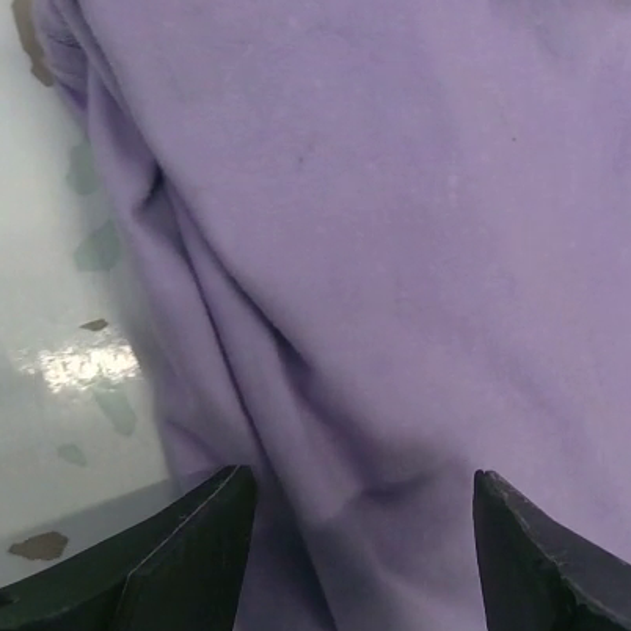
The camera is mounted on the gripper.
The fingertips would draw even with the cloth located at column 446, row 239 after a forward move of 69 millimetres.
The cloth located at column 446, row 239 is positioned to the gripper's right.
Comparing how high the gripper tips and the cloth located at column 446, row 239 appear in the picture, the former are lower.
